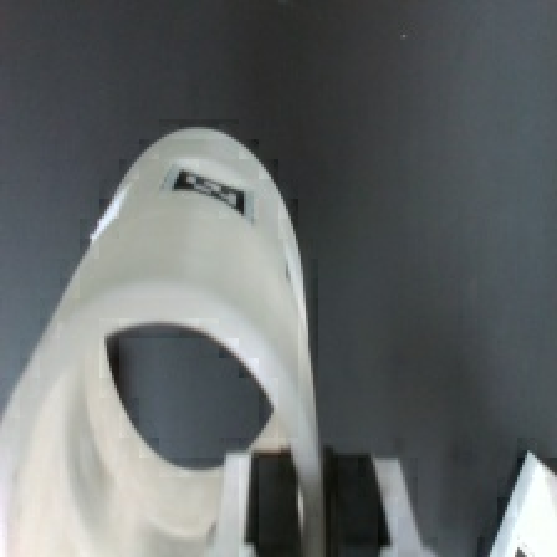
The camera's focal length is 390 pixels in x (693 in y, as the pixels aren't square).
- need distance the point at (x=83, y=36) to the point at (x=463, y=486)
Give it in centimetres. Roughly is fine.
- Somewhere around 28 centimetres.
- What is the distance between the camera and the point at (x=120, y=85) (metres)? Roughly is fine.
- I'd estimate 0.22 metres.
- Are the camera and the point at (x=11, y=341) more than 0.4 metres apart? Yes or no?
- No
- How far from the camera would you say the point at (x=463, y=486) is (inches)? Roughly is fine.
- 10 inches, roughly.
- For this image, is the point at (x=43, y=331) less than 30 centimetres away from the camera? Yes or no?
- Yes
